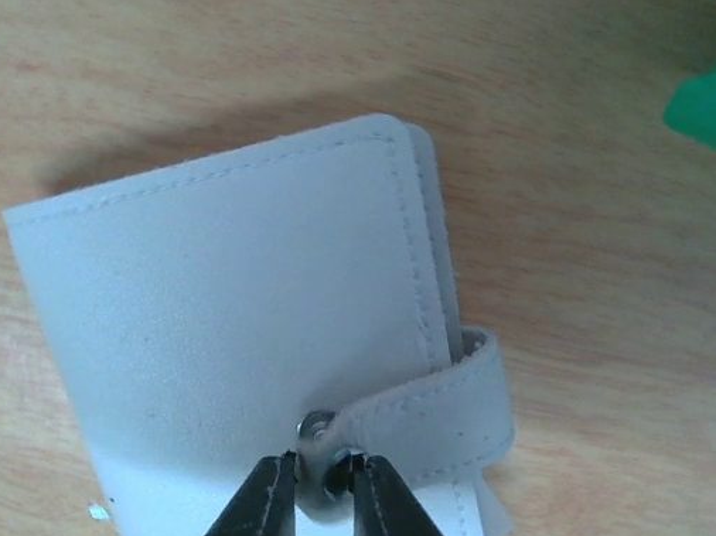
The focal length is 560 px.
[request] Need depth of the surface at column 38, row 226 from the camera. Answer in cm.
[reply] Roughly 9.0 cm.
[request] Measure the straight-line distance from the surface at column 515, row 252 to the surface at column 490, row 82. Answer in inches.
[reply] Roughly 1.3 in.
